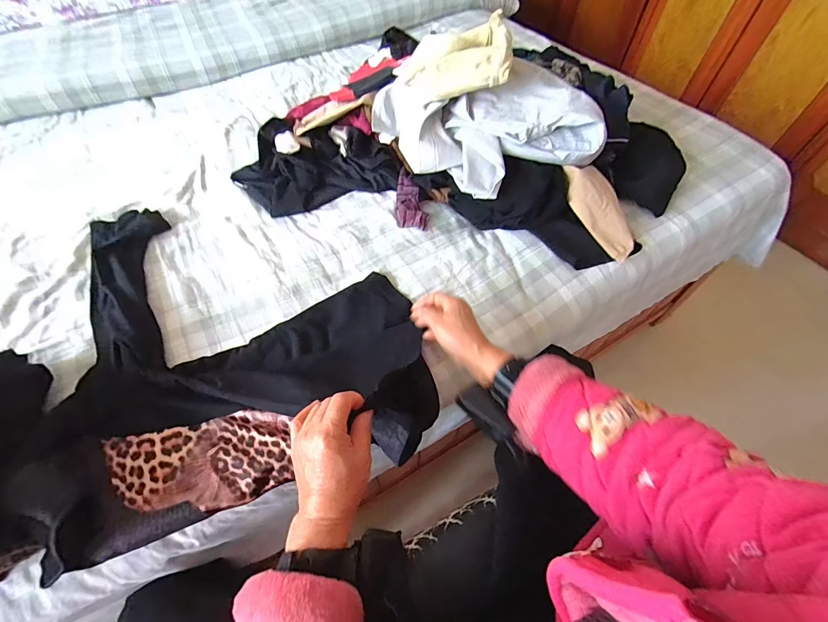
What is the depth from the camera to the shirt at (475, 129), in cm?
71.7
